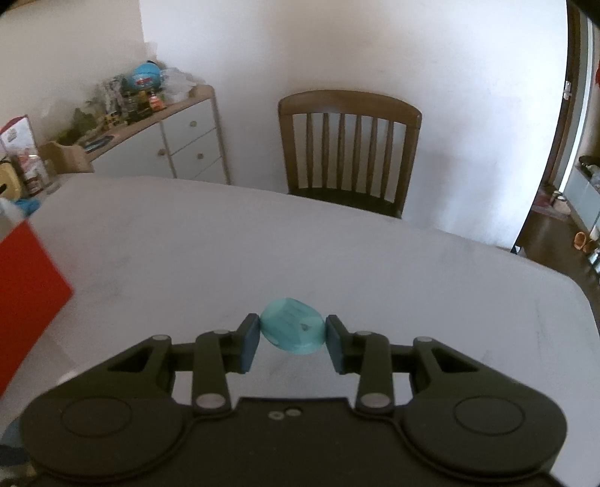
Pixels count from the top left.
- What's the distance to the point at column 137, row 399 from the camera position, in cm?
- Around 5.1 cm.
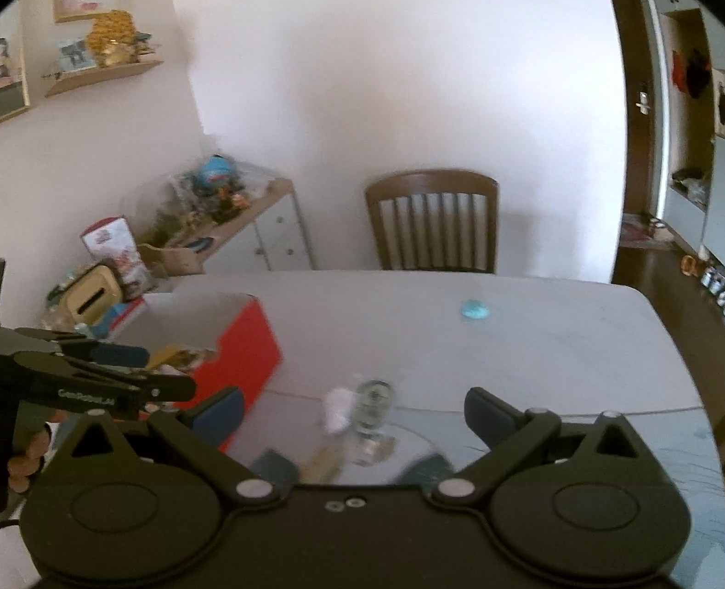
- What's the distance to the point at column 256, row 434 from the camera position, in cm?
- Around 37.1 cm.
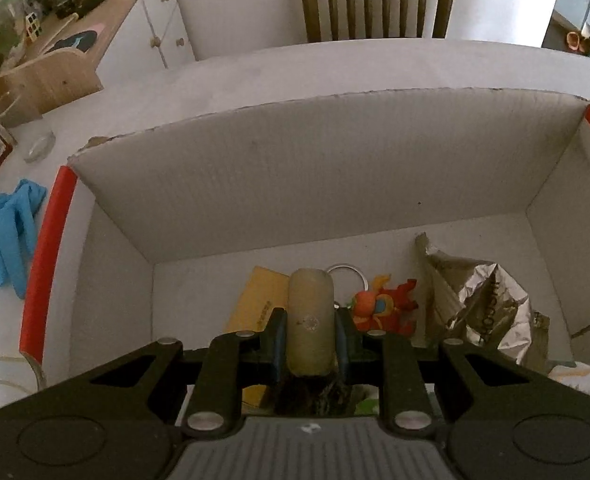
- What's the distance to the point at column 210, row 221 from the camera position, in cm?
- Around 19.5 cm.
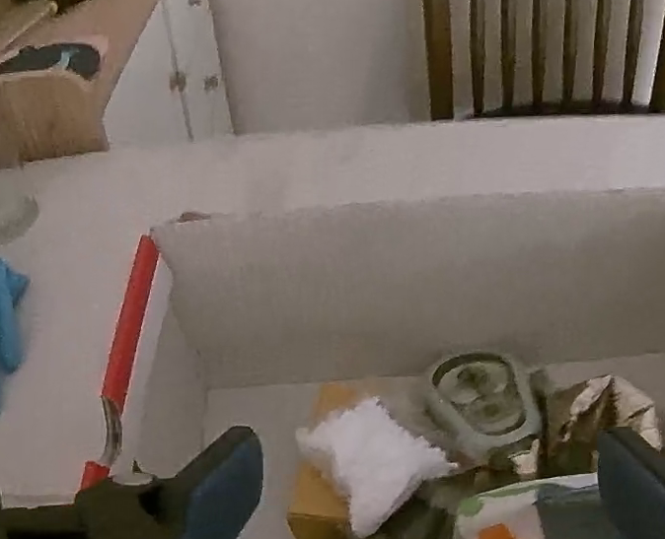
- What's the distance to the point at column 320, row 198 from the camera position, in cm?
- Around 49.7 cm.
